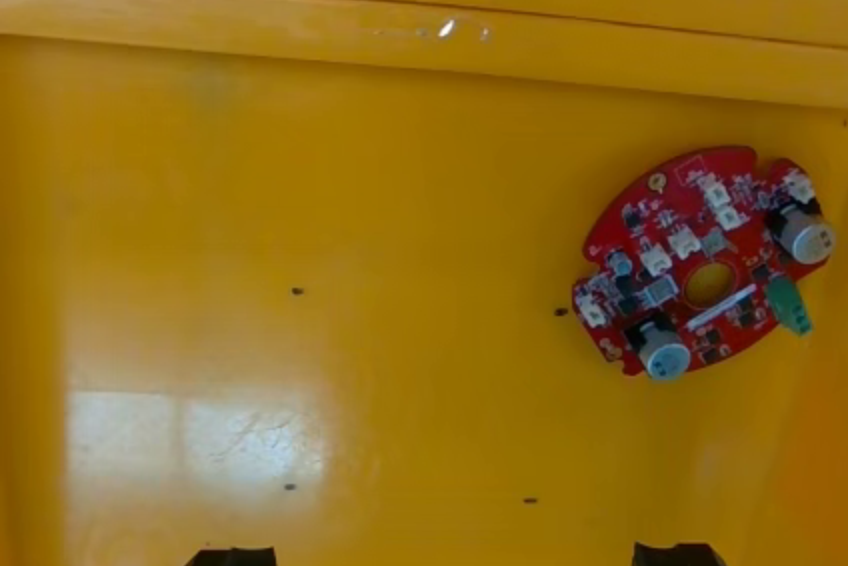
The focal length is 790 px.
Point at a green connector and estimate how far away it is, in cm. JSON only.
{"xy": [789, 307], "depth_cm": 27.5}
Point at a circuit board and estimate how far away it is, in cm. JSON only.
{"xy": [701, 253], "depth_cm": 27.1}
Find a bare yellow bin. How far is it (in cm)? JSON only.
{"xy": [325, 17], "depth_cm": 18.1}
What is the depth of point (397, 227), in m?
0.269
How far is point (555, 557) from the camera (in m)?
0.328
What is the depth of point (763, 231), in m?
0.271
